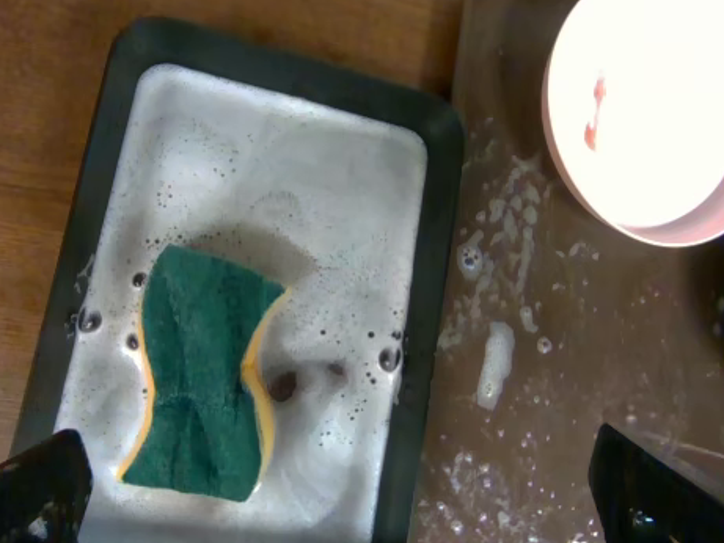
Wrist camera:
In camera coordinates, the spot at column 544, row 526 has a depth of 0.317 m.
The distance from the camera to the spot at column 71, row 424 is 0.248 m.
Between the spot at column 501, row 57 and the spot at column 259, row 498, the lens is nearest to the spot at column 259, row 498.
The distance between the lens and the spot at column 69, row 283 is 0.241 m.
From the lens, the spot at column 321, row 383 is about 0.286 m away.
